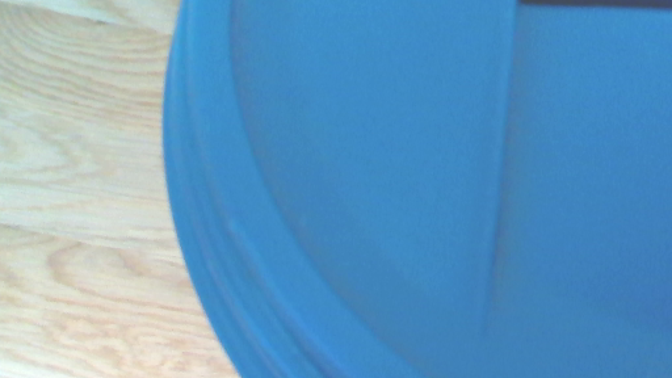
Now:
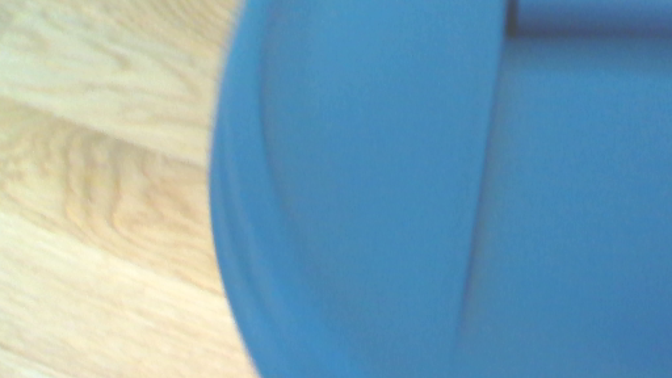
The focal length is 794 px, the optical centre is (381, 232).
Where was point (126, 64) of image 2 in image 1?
out of view
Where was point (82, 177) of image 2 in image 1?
out of view
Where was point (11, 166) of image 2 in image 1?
out of view
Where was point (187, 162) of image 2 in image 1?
[15, 227]
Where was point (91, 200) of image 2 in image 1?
out of view
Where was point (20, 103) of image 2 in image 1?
out of view
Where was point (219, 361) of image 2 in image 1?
out of view
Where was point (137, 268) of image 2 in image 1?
out of view
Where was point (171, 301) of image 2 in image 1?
out of view
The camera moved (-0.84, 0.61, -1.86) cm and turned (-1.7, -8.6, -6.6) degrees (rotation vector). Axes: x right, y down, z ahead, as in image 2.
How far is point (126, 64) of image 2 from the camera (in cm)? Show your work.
Match in image 1: out of view, so can't triangulate
Estimated depth: about 39.7 cm
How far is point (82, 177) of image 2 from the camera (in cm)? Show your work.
Match in image 1: out of view, so can't triangulate
Estimated depth: about 37.7 cm
